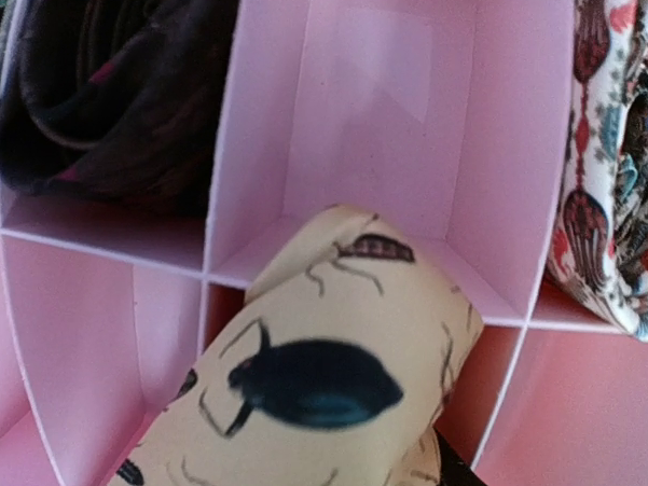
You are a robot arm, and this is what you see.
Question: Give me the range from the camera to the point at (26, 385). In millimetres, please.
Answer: Roughly 73 mm.

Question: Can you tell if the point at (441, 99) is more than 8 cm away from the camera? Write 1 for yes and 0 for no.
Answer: 1

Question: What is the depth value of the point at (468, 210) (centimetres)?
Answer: Maybe 10.0 cm.

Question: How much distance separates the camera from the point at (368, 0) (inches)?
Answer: Somewhere near 4.1 in.

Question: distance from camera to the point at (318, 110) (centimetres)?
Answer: Roughly 11.4 cm.

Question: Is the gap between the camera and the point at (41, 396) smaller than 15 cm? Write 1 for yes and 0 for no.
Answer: 1

